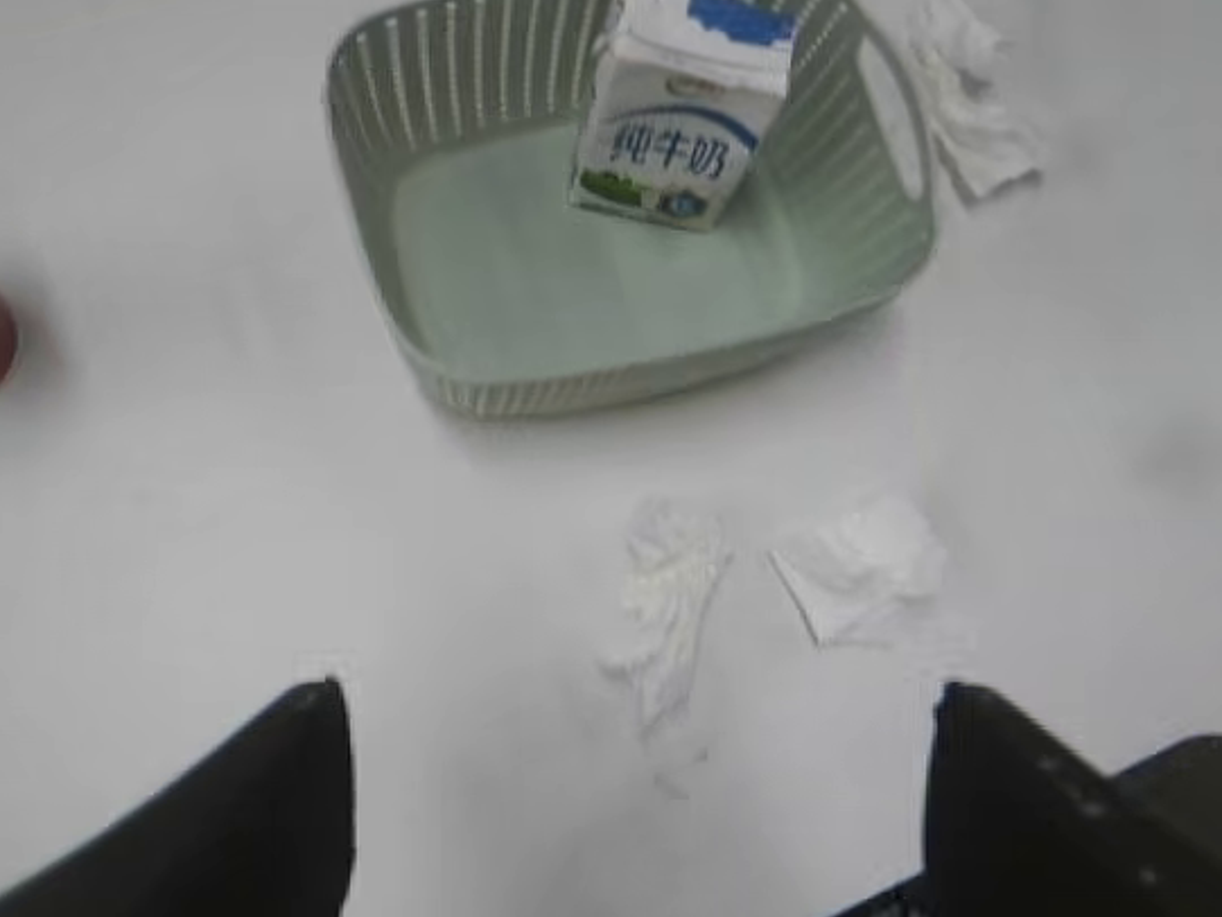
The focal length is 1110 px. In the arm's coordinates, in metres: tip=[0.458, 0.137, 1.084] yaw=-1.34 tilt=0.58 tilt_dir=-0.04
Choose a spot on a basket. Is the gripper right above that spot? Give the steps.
Basket: at (531, 303)
Where the gripper would land: (480, 715)
Offset right in the image ≈ 0.016 m
Offset up in the image ≈ 0.168 m
Image right, in the arm's axes = (cos(yaw), sin(yaw)) = (cos(-1.34), sin(-1.34)) = (0.229, -0.973)
Image up, in the arm's axes = (-sin(yaw), cos(yaw)) = (0.973, 0.229)
Move = offset right × image right + offset up × image up = 0.016 × (0.229, -0.973) + 0.168 × (0.973, 0.229) = (0.167, 0.023) m
New position = tip + move = (0.458, 0.137) + (0.167, 0.023) = (0.625, 0.160) m
Distance to move = √(0.167² + 0.023²) = 0.169 m
Lined up (within 0.02 m)? 0.169 ≥ 0.02, so no
